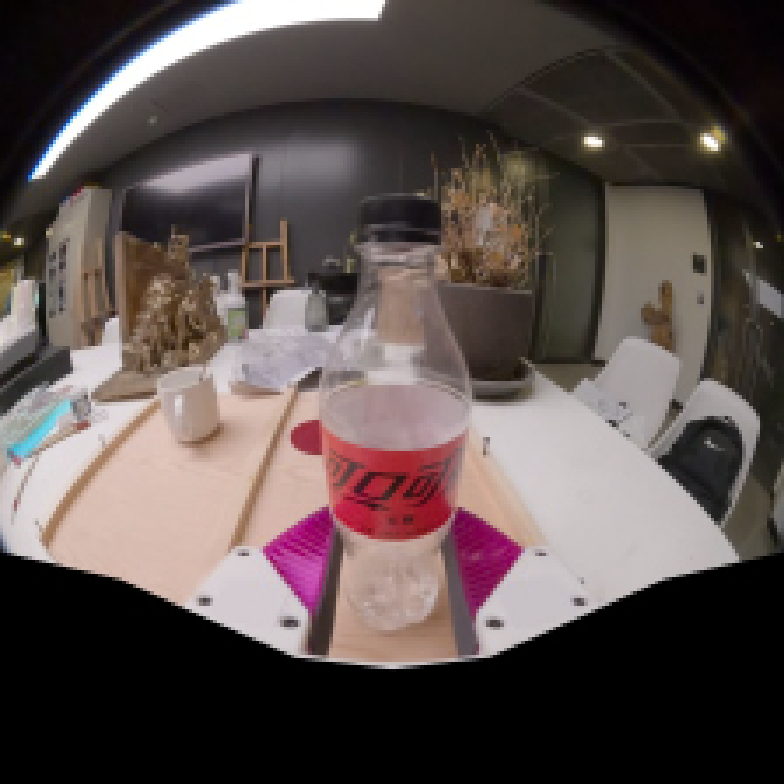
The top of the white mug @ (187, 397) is 82 millimetres above the tabletop.
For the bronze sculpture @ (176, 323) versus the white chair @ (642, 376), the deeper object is the white chair.
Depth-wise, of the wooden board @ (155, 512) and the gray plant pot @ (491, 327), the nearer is the wooden board.
